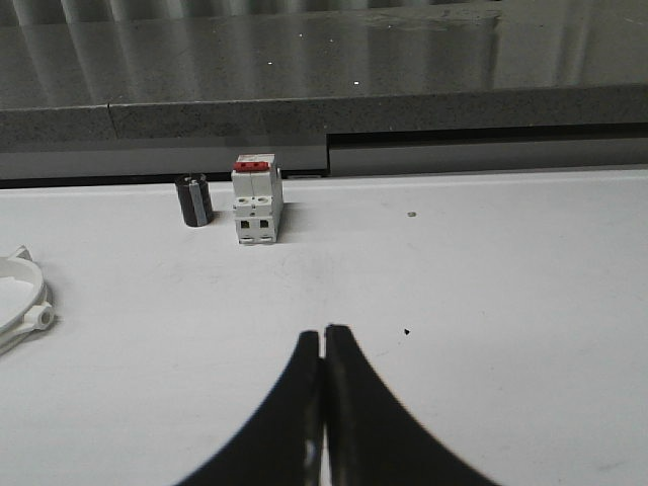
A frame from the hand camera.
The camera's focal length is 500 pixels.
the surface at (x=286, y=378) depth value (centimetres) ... 8.8
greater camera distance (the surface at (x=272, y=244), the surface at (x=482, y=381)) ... surface at (x=272, y=244)
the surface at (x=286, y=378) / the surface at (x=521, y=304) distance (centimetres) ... 32.4
